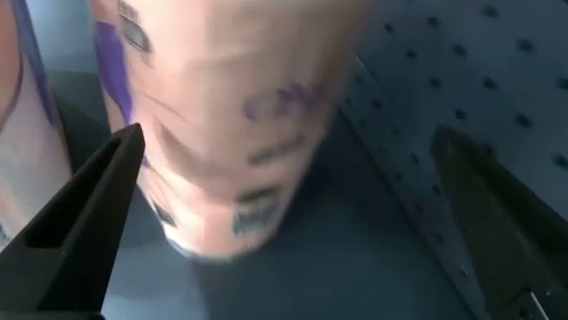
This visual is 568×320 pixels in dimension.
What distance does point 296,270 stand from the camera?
0.228m

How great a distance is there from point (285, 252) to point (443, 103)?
13.0 centimetres

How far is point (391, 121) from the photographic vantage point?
267mm

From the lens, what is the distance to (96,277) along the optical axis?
0.289ft

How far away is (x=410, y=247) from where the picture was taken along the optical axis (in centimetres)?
25.3

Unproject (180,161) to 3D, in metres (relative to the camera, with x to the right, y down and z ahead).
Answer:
(-0.041, 0.001, 0.147)

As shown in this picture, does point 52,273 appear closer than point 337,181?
Yes

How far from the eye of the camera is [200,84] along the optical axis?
0.360 feet

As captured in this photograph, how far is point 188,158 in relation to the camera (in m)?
0.144

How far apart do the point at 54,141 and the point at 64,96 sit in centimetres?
12.1

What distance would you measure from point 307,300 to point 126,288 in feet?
0.329

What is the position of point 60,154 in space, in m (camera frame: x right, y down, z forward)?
(-0.111, -0.003, 0.180)

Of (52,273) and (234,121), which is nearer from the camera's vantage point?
(52,273)

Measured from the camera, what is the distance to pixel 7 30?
0.122 m

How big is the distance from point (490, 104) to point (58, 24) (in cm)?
33.1

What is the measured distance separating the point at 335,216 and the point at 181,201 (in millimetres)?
115

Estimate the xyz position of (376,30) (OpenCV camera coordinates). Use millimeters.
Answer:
(64, -90, 270)

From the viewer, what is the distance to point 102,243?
9.1 centimetres

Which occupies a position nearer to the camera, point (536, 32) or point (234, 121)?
point (234, 121)

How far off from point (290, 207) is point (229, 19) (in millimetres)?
173

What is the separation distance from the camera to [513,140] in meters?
0.205

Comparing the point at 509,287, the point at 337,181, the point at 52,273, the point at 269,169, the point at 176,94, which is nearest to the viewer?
the point at 52,273

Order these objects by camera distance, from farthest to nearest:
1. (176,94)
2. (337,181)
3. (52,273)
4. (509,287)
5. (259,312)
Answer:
(337,181) → (259,312) → (176,94) → (509,287) → (52,273)
